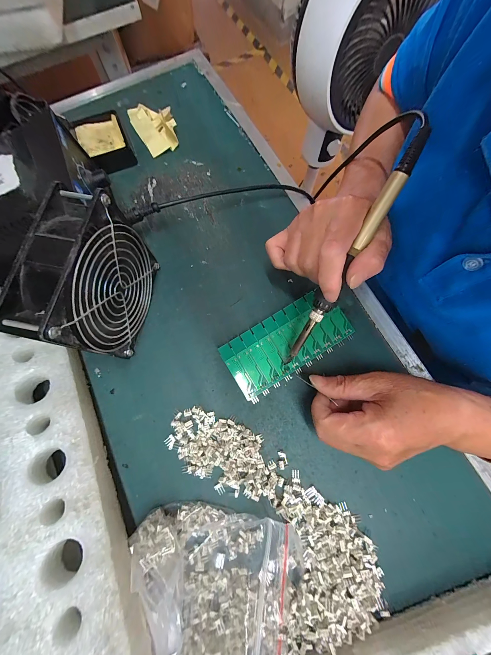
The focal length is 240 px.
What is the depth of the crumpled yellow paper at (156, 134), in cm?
33.3
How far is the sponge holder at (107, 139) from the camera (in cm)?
32.4
